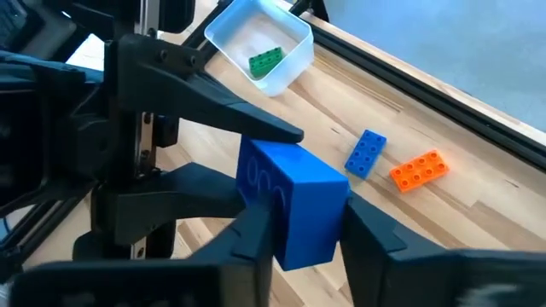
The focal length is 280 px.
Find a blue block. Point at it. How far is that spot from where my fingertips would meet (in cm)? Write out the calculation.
Where the fingertips would meet: pixel (305, 201), depth ~ 10.9 cm
Blue block: pixel (370, 145), depth ~ 38.9 cm
Ahead = object depth - fingertip depth = 38.9 - 10.9 = 28.0 cm
Right of the fingertips ~ 11.9 cm
Down from the fingertips ~ -3.0 cm
Distance = sqrt(ahead**2 + right**2 + down**2) = sqrt(28.0**2 + 11.9**2 + (-3.0)**2) = 30.6 cm
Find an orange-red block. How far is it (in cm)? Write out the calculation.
Pixel: (418, 171)
Opposite edges: (395, 182), (443, 160)
Size in the image = sqrt((443 - 395)**2 + (182 - 160)**2) = 53 px
True size ~ 6.5 cm
Depth = focal length * true size / size in the image = 280 * 6.5 / 53 = 34.3 cm
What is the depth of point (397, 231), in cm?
7.0
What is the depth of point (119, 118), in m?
0.133
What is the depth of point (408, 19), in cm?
141.3
